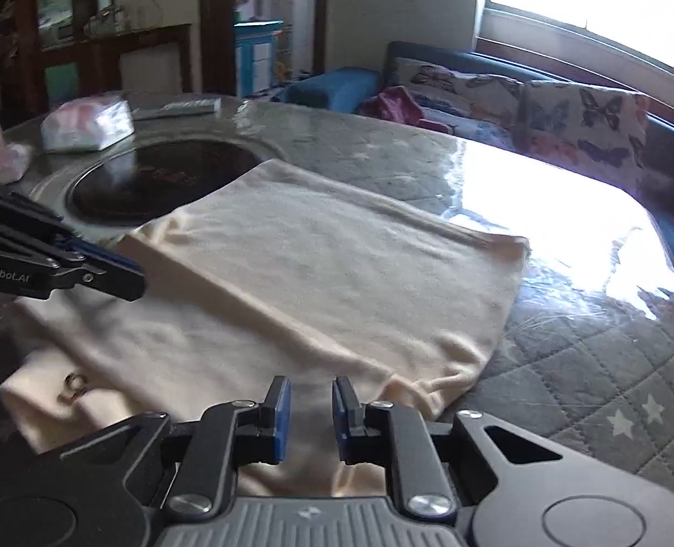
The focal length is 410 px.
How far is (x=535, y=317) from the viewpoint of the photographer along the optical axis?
0.273m

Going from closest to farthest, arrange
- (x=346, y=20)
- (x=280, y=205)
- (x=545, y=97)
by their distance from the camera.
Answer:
(x=280, y=205) → (x=545, y=97) → (x=346, y=20)

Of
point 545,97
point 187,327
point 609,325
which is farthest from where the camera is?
point 545,97

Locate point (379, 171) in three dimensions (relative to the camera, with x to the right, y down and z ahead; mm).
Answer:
(50, -117, 453)

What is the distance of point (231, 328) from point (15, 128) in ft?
2.755

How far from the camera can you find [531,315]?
0.903 feet

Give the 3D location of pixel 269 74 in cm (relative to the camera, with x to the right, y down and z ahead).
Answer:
(-58.7, -183.0, 335.2)

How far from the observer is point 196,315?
235mm

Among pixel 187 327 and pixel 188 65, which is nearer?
pixel 187 327

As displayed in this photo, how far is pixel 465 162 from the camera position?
51.1 centimetres

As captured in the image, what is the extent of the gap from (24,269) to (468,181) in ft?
1.461

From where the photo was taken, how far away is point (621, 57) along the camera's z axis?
5.801 ft

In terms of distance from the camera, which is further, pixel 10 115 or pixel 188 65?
pixel 10 115

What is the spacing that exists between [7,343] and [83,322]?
6.7 centimetres

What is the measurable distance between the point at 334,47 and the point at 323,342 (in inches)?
82.09

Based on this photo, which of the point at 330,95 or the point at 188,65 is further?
the point at 188,65

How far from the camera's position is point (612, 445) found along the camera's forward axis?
185mm

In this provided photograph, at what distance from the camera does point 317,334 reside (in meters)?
0.230

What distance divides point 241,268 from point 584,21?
277.5 cm

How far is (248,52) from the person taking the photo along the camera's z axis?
2.803 m

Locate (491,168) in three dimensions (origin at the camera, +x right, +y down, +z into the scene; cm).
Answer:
(20.7, -14.1, 50.3)

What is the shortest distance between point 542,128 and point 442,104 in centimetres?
46.0

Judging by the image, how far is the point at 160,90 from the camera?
2.297m
